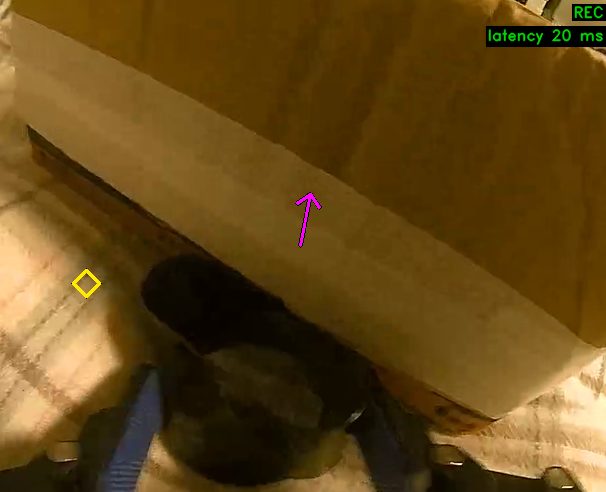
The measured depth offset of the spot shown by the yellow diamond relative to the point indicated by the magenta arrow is 3.5cm.
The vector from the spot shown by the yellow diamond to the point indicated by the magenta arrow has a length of 8.2cm.
